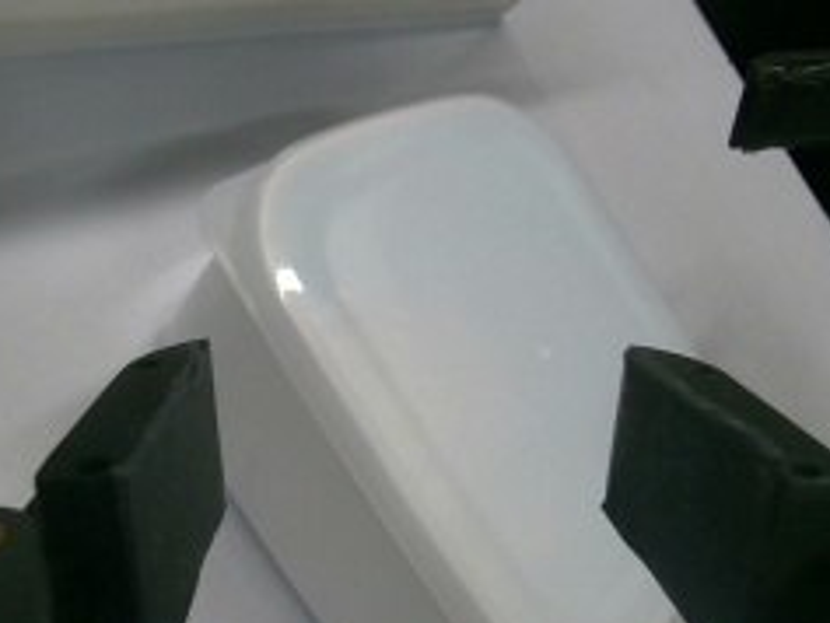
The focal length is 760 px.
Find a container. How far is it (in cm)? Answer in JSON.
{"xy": [422, 306], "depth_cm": 15.1}
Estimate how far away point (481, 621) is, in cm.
13.4
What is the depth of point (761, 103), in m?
0.207
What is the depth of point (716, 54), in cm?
47.5
